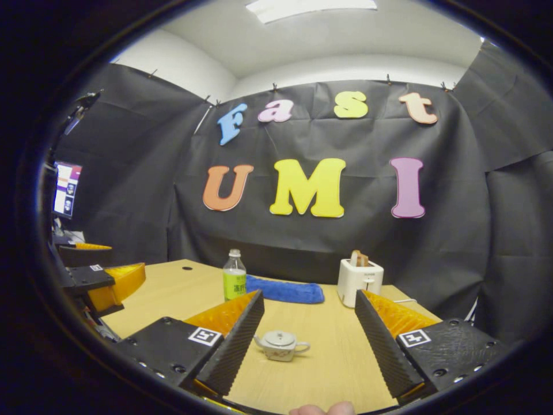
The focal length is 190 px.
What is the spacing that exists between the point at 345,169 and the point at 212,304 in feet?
2.73

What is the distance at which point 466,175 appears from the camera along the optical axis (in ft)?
1.61

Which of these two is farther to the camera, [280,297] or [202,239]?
[202,239]

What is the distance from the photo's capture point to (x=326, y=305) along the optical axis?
1.734 ft

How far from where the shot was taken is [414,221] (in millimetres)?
610

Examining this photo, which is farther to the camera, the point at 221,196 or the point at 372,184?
the point at 221,196

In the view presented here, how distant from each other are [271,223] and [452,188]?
0.90m

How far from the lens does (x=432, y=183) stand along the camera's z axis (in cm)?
59.3

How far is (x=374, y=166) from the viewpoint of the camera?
0.75m

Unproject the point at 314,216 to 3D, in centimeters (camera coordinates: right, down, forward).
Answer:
(16.9, 4.6, 81.3)

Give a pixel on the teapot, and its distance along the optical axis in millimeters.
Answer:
[280,345], 230 millimeters

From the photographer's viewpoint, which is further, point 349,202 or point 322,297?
point 349,202

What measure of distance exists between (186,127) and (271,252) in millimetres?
1264

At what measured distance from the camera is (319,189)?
0.83 m

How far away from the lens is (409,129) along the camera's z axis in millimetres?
695

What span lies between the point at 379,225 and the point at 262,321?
61.6cm

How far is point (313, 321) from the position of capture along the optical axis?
0.41 meters

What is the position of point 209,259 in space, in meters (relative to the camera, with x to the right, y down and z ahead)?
(-0.397, 0.327, 0.977)
